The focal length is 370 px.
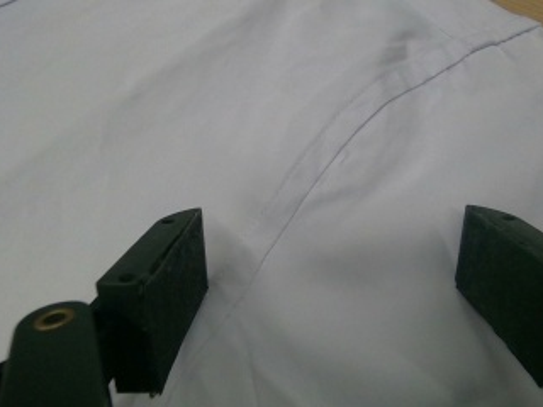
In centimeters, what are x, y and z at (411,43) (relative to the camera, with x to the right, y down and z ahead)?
(5.6, -6.4, 14.4)

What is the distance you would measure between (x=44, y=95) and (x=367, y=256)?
0.134 meters

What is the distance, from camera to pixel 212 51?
0.151 m

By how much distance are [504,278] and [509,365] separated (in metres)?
0.035

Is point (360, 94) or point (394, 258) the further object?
point (360, 94)

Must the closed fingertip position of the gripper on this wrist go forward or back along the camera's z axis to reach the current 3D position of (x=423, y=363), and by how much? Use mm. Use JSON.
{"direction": "back", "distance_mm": 21}

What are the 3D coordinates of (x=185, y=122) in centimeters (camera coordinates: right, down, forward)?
(-3.1, -2.9, 13.5)

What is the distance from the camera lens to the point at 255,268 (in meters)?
0.106

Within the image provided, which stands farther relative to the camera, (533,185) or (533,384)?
(533,185)

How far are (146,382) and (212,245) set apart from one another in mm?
51

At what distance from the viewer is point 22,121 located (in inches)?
5.56

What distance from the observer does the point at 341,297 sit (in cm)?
10.0

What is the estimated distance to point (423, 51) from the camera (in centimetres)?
14.1

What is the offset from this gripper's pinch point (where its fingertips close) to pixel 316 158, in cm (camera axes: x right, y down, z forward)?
(-0.1, -2.1, 1.1)

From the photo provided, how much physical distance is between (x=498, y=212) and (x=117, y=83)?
0.453 ft

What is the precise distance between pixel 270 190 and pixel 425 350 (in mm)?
63

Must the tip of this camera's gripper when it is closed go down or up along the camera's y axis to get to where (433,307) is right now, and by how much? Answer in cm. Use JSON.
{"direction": "down", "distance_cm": 2.2}

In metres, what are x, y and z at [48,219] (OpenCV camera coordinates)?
(-0.070, 0.005, 0.120)

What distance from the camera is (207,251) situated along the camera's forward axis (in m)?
0.111

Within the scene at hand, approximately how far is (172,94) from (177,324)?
9.6cm

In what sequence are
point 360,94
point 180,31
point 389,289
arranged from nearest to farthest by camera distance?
1. point 389,289
2. point 360,94
3. point 180,31

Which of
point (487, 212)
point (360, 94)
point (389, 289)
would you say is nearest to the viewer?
point (487, 212)

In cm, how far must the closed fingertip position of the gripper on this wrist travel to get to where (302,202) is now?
1.0

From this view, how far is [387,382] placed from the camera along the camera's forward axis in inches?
3.50

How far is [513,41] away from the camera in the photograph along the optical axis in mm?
138

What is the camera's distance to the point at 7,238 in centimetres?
11.8

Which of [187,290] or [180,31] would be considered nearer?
[187,290]
